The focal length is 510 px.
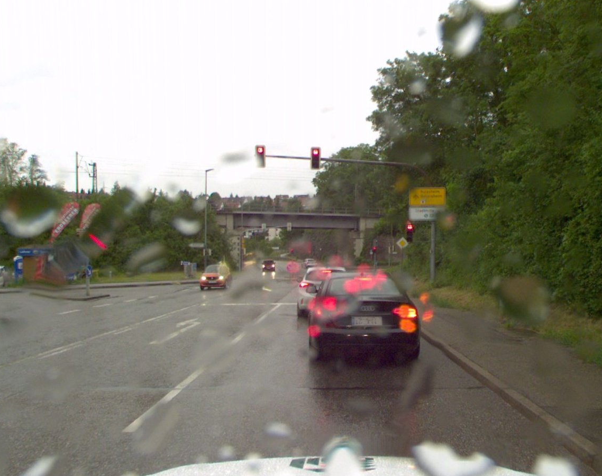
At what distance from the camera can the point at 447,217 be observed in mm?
27308

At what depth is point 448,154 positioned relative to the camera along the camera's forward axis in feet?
94.0

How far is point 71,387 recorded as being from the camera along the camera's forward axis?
6.41 meters

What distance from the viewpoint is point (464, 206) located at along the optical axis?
25.8m

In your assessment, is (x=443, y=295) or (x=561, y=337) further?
(x=443, y=295)

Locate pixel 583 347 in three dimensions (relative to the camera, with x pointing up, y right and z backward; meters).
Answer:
(-1.69, 4.43, -7.74)

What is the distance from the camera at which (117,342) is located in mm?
10231

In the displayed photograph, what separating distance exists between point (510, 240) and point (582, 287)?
15.3 ft

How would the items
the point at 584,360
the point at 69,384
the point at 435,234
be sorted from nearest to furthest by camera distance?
the point at 69,384 < the point at 584,360 < the point at 435,234

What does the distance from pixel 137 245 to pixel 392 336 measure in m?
59.2

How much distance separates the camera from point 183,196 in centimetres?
7142

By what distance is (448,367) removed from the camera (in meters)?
7.11

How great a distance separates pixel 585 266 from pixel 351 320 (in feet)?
18.5

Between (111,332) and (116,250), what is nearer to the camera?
(111,332)

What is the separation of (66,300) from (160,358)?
1755cm

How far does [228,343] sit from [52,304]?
1514 cm

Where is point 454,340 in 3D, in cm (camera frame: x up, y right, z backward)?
(-183, 278, -905)

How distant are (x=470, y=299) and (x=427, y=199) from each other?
7564mm

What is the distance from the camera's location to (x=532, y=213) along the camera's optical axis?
12.9 m

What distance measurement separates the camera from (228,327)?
1221 centimetres

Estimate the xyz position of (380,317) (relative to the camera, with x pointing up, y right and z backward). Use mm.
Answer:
(-1152, 1188, -7430)

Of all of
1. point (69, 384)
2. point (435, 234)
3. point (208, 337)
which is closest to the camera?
point (69, 384)

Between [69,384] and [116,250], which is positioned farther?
[116,250]
